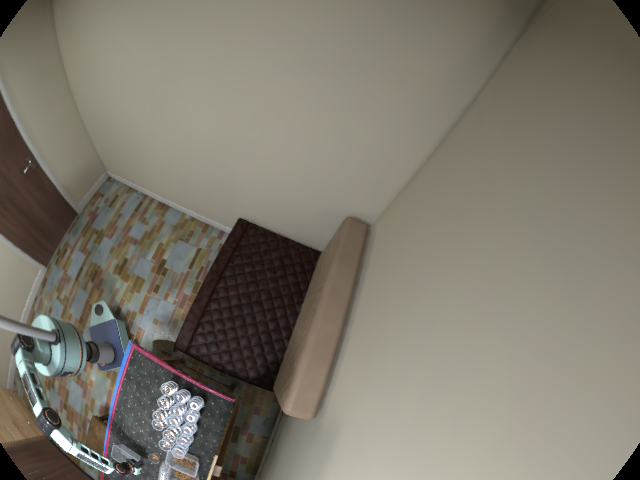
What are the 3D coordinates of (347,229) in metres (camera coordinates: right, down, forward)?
(0.156, -0.059, 1.286)

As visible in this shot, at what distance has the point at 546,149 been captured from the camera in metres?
0.271

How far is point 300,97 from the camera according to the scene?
838 mm

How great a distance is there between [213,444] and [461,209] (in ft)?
5.041

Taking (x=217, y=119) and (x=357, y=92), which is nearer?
(x=357, y=92)

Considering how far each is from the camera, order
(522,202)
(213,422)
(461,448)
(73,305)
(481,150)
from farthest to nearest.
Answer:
1. (73,305)
2. (213,422)
3. (481,150)
4. (522,202)
5. (461,448)

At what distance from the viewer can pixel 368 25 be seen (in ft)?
1.691

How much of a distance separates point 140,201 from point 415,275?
269.1cm

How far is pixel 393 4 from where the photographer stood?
42.3cm

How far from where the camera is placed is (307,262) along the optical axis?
1.742 meters

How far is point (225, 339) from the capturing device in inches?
52.31

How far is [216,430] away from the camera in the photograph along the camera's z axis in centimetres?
82.3

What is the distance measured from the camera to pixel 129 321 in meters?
1.445

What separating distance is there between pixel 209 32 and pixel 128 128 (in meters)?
1.215

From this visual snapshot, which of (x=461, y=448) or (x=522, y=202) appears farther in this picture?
(x=522, y=202)

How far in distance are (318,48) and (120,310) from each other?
2407mm

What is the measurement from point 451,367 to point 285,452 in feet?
4.113

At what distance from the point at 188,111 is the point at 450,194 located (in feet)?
4.472

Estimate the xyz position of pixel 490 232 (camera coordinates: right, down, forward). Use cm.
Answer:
(37.6, -1.7, 40.6)

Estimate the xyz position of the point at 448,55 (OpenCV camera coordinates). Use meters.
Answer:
(0.438, -0.628, 0.508)

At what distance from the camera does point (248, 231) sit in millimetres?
1730

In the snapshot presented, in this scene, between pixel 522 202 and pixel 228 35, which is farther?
pixel 228 35

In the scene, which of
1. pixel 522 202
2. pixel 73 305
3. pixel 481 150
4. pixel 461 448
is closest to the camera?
pixel 461 448
